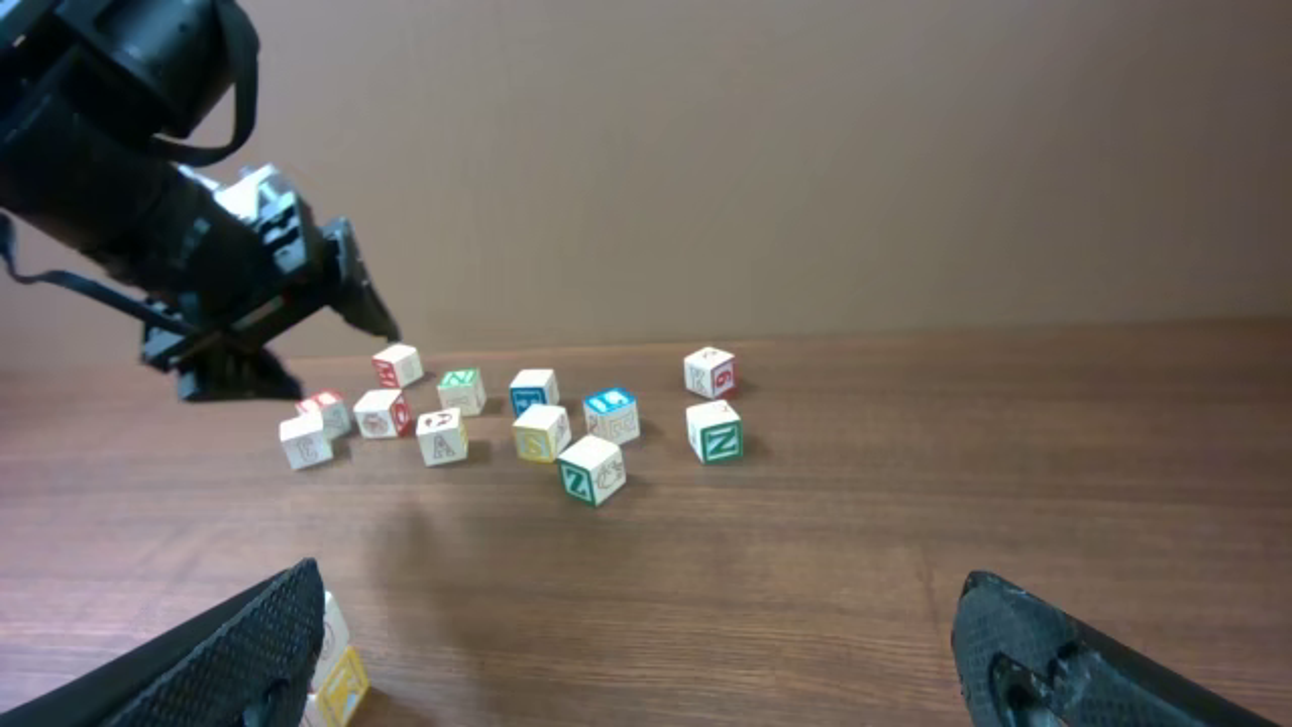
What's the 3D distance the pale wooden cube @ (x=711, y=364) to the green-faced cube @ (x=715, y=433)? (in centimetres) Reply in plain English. The distance of the pale wooden cube @ (x=711, y=364) from the green-faced cube @ (x=715, y=433) is about 9.0 centimetres.
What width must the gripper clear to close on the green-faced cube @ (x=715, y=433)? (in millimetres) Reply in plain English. In reality, the green-faced cube @ (x=715, y=433) is 37 millimetres wide.
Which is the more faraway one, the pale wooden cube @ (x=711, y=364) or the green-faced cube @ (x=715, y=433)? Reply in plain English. For the pale wooden cube @ (x=711, y=364) versus the green-faced cube @ (x=715, y=433), the deeper object is the pale wooden cube.
